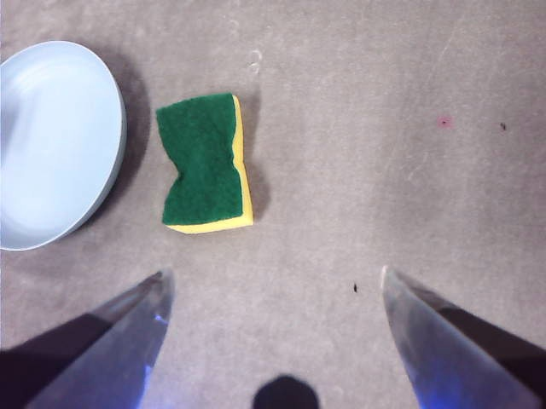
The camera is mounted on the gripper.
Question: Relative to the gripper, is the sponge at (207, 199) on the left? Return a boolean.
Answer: true

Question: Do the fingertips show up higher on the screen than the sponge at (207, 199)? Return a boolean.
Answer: false

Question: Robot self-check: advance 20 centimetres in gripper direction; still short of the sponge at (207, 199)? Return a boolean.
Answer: false

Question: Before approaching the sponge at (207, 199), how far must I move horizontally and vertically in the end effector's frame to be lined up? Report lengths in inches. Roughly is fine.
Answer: left: 2 inches / down: 1 inch

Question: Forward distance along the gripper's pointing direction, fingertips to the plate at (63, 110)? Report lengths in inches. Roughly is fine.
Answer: about 11 inches

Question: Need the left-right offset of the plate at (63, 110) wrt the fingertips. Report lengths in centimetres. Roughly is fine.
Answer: left: 21 centimetres

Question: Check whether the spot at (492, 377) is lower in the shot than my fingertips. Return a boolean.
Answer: true

